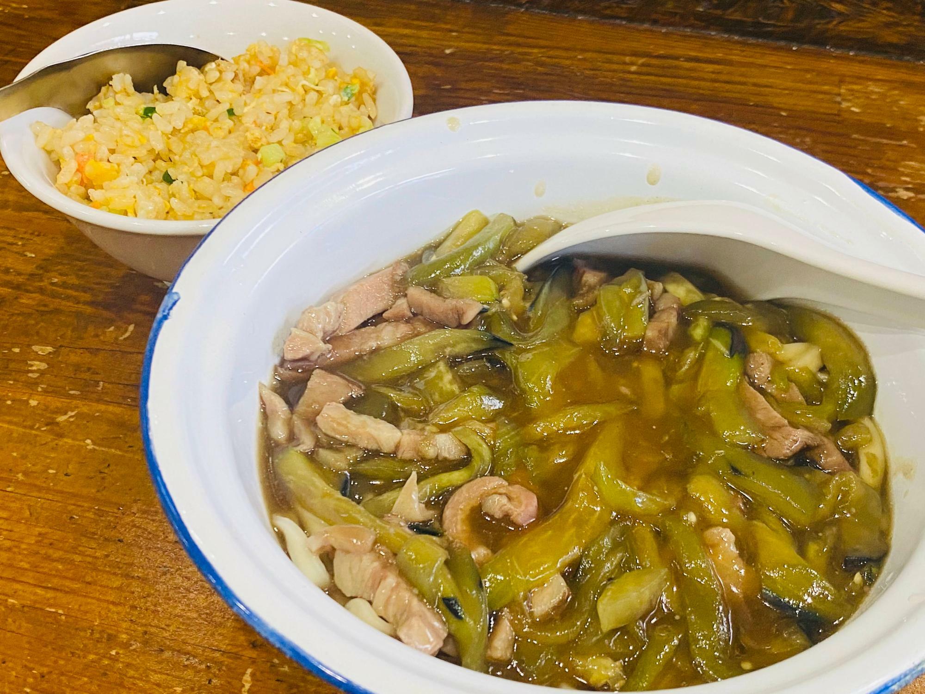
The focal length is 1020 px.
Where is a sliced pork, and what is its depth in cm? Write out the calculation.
Position in the image: (373, 339)
Opposite edges: (317, 360), (434, 323)
Size in the image = √((434 − 317)² + (360 − 323)²) = 123 px
True size ≈ 3.7 cm
Depth = focal length × true size ÷ size in the image = 1020 × 3.7 ÷ 123 = 30.7 cm
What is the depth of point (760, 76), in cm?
44.6
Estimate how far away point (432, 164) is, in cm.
31.4
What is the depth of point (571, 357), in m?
0.303
